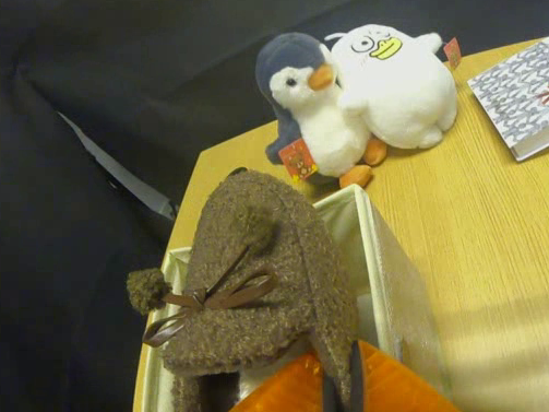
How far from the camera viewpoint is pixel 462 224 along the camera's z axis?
13.63 inches

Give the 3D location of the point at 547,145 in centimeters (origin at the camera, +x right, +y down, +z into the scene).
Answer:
(30.2, -8.0, 31.3)

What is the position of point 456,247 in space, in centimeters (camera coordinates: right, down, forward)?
(18.8, 5.0, 33.6)

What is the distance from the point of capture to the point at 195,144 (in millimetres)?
883

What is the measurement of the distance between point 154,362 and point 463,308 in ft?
0.914

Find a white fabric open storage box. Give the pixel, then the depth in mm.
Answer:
[386,281], 191 mm

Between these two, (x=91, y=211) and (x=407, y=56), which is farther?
(x=91, y=211)

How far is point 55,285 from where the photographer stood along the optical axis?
2.296 feet

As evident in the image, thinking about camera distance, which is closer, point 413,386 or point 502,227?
point 413,386

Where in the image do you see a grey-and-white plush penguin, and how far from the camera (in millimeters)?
(306,101), 397 millimeters

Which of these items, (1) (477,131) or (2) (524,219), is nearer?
(2) (524,219)

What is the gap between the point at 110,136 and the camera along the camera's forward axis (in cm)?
87.1

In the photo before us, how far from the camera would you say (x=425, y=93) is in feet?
1.242

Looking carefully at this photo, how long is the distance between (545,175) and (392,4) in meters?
0.485

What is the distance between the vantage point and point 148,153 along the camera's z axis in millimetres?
916

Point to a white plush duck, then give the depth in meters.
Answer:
[397,86], 0.379 meters

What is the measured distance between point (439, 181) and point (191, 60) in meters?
0.586

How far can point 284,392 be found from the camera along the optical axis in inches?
4.11

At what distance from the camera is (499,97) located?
37.3 centimetres

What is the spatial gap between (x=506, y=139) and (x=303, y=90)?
0.241m
